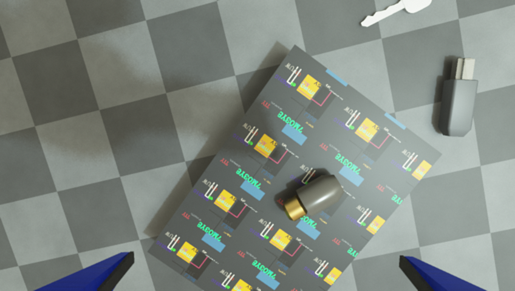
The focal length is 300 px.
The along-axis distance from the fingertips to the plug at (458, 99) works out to 0.111 m.
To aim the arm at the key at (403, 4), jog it 0.099 m to the right and 0.129 m up.
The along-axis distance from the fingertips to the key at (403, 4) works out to 0.124 m.
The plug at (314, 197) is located 0.087 m from the end effector's fingertips.
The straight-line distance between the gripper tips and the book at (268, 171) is 0.102 m.
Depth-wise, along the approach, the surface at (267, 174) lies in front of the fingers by 0.101 m.
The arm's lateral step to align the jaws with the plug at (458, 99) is 0.137 m to the right.
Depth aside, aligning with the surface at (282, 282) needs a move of 0.013 m to the right and 0.077 m down.
